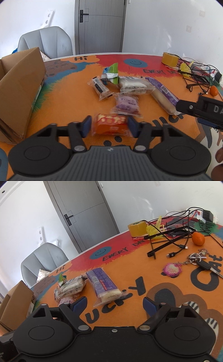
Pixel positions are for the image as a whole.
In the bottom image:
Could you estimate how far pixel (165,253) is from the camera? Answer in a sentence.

The estimated depth of pixel (165,253) from the camera is 25.0 centimetres.

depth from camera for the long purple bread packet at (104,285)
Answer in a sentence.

By my estimate, the long purple bread packet at (104,285) is 19.6 centimetres from the camera.

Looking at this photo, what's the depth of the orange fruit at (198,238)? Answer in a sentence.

The orange fruit at (198,238) appears at a camera distance of 20.4 centimetres.

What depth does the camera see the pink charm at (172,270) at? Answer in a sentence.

The z-distance from the camera to the pink charm at (172,270) is 19.4 centimetres.

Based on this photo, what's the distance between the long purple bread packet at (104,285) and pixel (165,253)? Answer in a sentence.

The actual distance between the long purple bread packet at (104,285) and pixel (165,253) is close to 18.0 centimetres.

